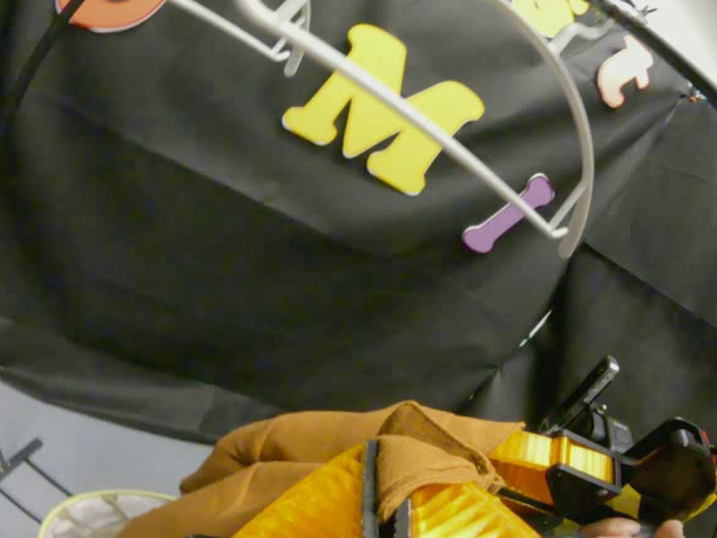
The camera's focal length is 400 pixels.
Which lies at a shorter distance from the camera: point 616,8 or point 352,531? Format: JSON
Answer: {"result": "point 352,531"}
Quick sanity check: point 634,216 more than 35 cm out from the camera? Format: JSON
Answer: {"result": true}
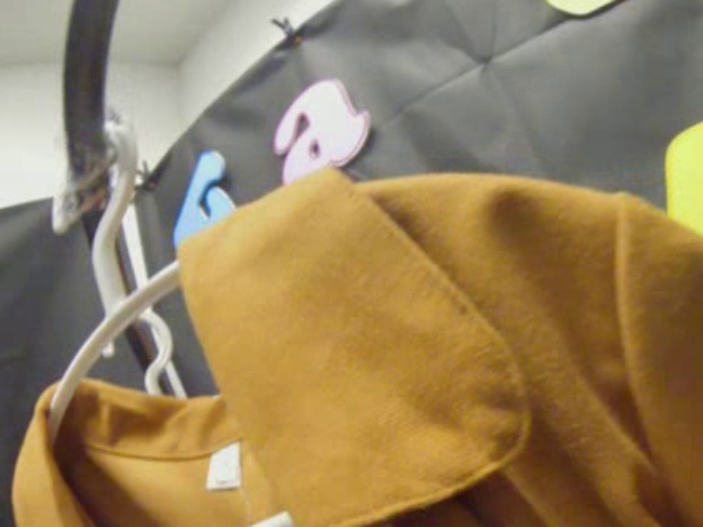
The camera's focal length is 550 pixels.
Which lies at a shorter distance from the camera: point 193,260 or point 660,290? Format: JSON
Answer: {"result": "point 660,290"}
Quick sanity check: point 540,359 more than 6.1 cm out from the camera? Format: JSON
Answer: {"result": true}
